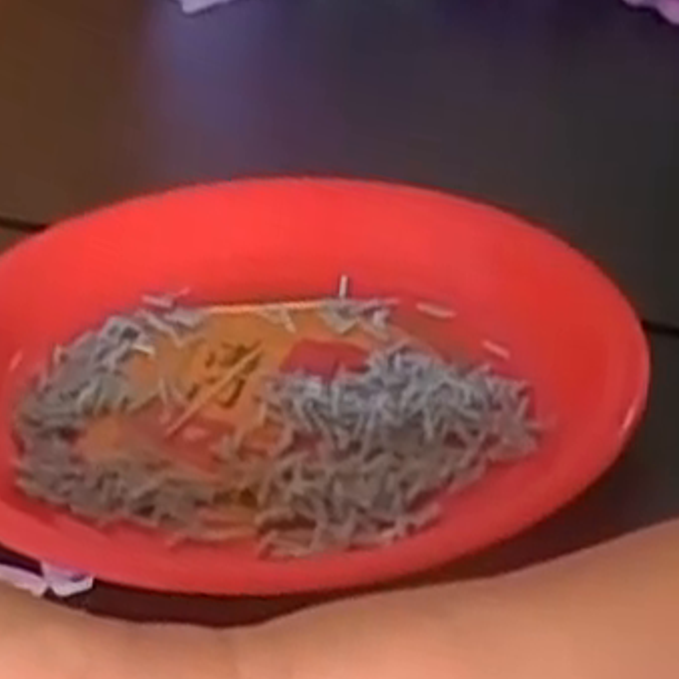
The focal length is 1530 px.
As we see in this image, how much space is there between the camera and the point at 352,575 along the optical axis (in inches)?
16.03

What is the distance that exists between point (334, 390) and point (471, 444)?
4.9 cm

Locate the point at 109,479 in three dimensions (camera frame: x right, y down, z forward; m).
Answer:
(-0.070, 0.043, 0.468)

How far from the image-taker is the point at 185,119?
0.906 meters

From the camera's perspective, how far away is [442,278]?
55.7cm

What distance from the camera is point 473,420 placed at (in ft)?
1.606

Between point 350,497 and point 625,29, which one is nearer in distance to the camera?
point 350,497

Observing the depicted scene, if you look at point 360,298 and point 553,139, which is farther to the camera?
point 553,139

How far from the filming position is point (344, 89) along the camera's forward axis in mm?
884

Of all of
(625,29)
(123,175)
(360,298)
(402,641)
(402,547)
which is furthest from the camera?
(123,175)

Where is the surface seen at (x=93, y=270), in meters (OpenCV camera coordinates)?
(-0.090, -0.025, 0.560)

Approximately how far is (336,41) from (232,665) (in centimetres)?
64.2

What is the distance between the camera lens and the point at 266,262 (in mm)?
573

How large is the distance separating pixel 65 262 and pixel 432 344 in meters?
0.137

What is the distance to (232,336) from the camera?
21.29 inches

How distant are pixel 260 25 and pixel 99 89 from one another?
110 millimetres

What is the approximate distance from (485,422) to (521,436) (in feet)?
0.040

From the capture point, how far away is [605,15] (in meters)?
0.825

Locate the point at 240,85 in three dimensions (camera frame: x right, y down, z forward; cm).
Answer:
(-5.7, -14.6, 88.5)

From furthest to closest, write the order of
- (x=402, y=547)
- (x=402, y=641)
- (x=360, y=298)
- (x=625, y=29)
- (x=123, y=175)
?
(x=123, y=175)
(x=625, y=29)
(x=360, y=298)
(x=402, y=547)
(x=402, y=641)

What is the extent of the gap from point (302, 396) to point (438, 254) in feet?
0.315

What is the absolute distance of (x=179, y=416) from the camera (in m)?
0.497

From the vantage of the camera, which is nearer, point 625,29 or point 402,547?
point 402,547
